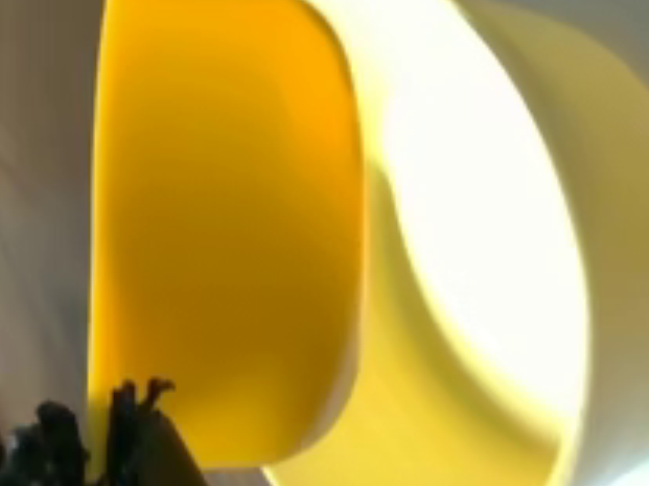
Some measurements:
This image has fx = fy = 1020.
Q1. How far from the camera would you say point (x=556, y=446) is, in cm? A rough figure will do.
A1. 22 centimetres

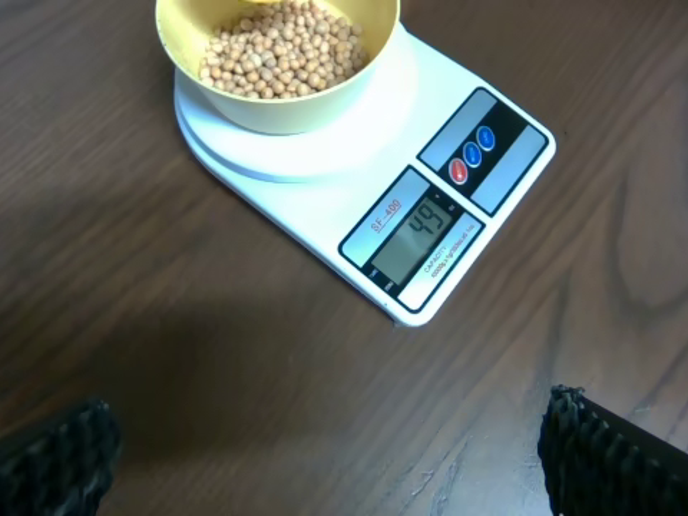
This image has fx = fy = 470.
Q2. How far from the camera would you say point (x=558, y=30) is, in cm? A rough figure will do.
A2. 33 centimetres

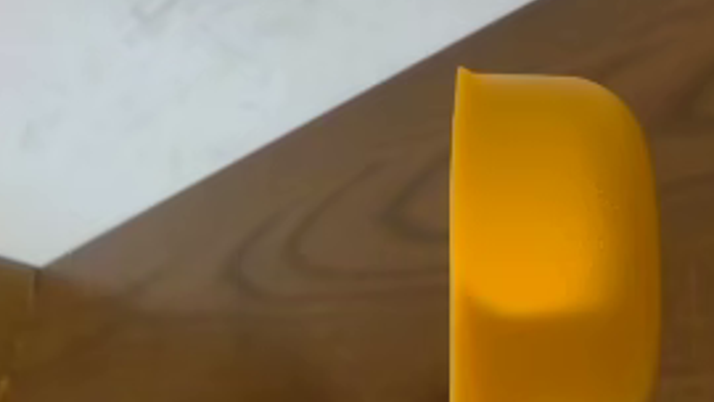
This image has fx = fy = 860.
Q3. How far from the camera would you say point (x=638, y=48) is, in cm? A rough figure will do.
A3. 40 centimetres

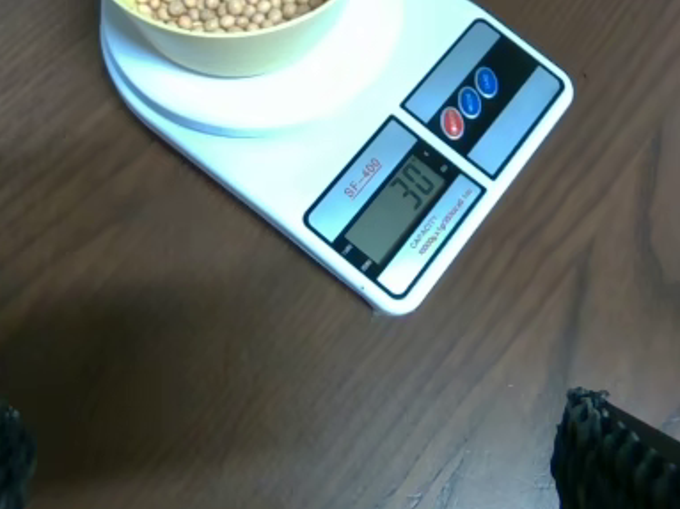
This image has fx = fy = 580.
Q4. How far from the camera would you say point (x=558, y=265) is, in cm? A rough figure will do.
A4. 27 centimetres

